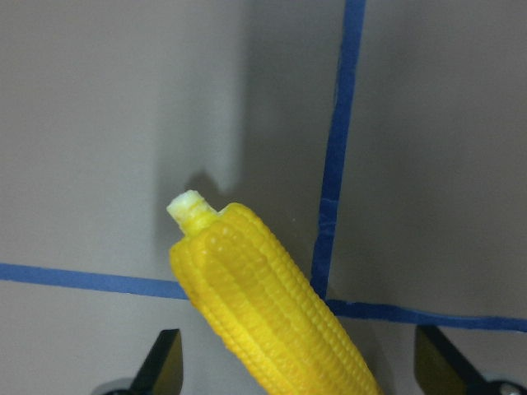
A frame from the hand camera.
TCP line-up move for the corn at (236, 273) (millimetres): left: 25 and up: 23
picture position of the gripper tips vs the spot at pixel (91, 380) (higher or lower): higher
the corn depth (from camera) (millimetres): 168
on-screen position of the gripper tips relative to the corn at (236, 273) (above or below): below
